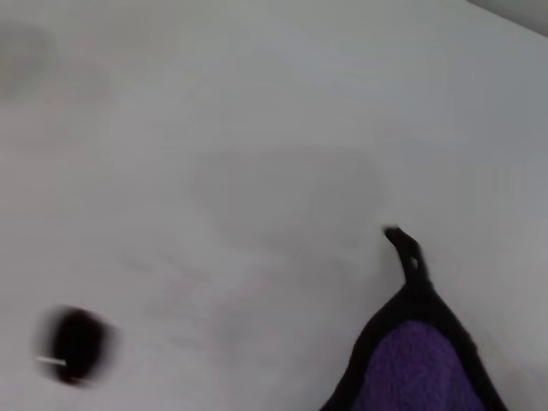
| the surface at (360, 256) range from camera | 0.278 m |
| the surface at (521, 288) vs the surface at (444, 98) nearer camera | The surface at (521, 288) |
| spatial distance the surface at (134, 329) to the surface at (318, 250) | 0.106 m |
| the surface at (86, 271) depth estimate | 0.291 m |
